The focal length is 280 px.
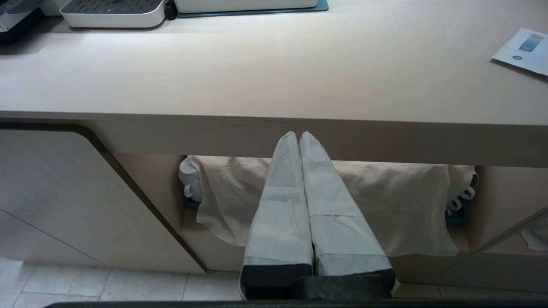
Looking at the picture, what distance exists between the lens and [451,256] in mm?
777

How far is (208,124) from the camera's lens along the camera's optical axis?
0.39 meters

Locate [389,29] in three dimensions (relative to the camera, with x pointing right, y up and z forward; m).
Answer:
(0.205, 0.227, 0.488)

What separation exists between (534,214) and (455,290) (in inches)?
25.16

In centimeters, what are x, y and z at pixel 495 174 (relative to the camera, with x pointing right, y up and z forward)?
(52.4, -4.0, 64.8)

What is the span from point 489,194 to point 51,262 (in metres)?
1.54

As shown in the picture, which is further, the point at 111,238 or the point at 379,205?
the point at 111,238

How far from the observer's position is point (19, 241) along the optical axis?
931 mm

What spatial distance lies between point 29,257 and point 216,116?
1237 millimetres

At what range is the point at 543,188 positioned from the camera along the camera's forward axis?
52.6cm

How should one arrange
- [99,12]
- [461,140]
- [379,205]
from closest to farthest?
[461,140] → [99,12] → [379,205]

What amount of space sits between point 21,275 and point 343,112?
1480 millimetres

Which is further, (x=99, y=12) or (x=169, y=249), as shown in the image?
(x=169, y=249)

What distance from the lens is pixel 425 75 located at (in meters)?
0.41

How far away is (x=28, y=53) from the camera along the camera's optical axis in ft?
1.59

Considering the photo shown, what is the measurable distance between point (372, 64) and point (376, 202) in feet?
1.30

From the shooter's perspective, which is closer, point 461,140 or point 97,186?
point 461,140

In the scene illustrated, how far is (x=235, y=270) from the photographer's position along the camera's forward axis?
106.0 cm

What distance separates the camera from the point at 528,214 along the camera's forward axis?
0.56 metres

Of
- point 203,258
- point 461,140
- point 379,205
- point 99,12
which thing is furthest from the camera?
point 203,258

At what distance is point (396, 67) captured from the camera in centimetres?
42.2

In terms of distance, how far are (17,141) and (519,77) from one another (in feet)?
2.57

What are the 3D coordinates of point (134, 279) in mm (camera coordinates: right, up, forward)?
(-562, -491, 1107)
